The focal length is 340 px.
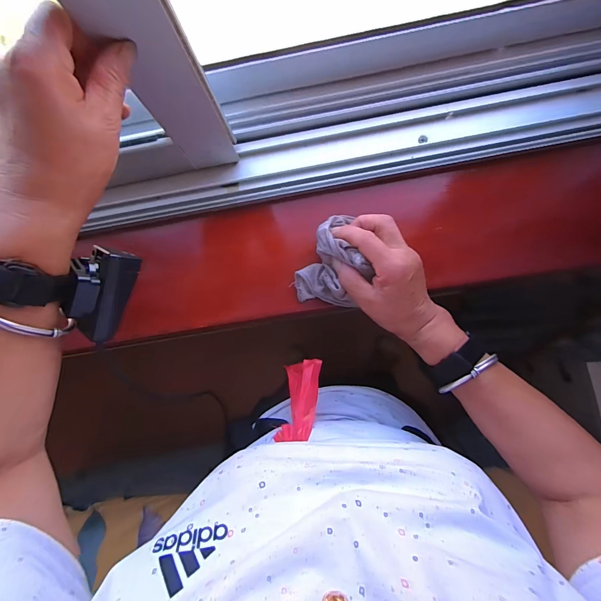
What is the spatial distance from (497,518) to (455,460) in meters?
0.041

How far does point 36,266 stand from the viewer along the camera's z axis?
8.32 inches

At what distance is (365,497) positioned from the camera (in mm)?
227

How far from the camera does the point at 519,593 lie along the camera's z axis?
0.181m

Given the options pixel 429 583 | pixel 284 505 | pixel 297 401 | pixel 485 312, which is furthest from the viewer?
pixel 485 312

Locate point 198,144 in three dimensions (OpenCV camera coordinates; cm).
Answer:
(-10.6, -16.2, 35.1)

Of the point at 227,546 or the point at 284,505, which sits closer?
the point at 227,546

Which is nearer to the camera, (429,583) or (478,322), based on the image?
(429,583)

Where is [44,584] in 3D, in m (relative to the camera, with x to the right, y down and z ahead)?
(-0.150, 0.166, 0.197)

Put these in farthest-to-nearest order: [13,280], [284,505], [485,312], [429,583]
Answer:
[485,312], [284,505], [13,280], [429,583]

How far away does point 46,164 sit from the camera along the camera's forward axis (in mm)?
194

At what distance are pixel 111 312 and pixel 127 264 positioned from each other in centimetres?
3.8

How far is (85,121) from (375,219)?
0.249 m

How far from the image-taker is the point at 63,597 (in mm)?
205

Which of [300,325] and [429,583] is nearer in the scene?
[429,583]

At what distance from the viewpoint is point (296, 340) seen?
1.259 meters

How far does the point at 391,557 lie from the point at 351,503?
0.120 ft

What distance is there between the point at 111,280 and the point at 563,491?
395 millimetres

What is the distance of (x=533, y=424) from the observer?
0.947 feet

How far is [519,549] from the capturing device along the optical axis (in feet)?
0.707

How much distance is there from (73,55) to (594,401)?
1135 mm

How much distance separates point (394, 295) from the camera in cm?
32.6

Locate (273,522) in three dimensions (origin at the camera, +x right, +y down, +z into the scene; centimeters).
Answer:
(-1.8, 14.9, 22.6)
